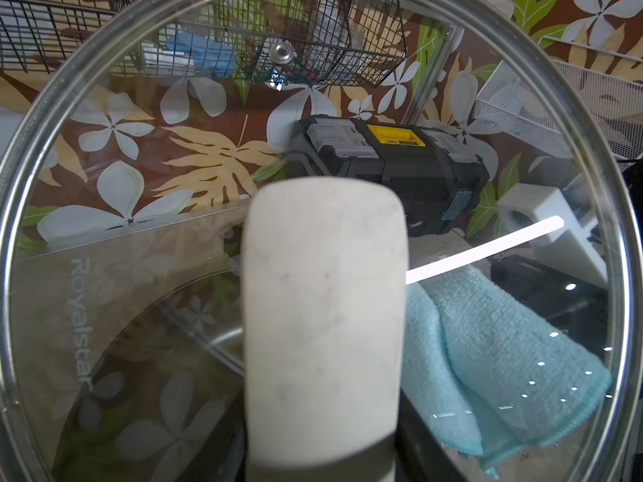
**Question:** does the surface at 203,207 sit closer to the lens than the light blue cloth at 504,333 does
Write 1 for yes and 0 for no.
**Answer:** 0

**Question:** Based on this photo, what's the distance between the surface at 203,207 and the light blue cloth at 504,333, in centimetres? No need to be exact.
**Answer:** 57 centimetres

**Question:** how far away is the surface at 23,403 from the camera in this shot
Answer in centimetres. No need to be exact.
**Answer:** 12 centimetres

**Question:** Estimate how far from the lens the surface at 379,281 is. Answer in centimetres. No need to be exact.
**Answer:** 6 centimetres

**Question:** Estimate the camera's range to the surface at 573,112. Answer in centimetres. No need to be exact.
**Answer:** 12 centimetres

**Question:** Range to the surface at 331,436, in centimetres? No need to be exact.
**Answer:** 7 centimetres

